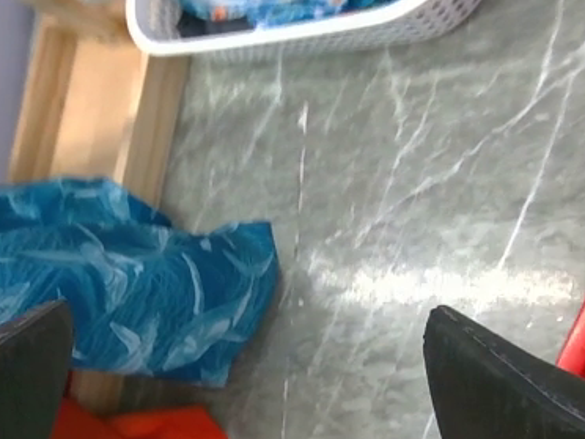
**Question:** Where along the depth axis is pixel (x=264, y=16), counting from the camera in m?
**Answer:** The depth is 0.54 m.

**Question:** Depth of pixel (x=365, y=70) from the viewer in m?
**Answer:** It's about 0.52 m away.

**Question:** From the camera, how far is pixel (x=455, y=356) in m?
**Answer:** Roughly 0.12 m.

**Question:** Tell me how far into the scene pixel (x=515, y=172) sits, measured from the camera. Answer in m.
**Answer:** 0.43 m or so.

**Question:** Estimate the true distance between pixel (x=264, y=16) and pixel (x=140, y=219). Answer in m.
**Answer:** It's about 0.22 m.

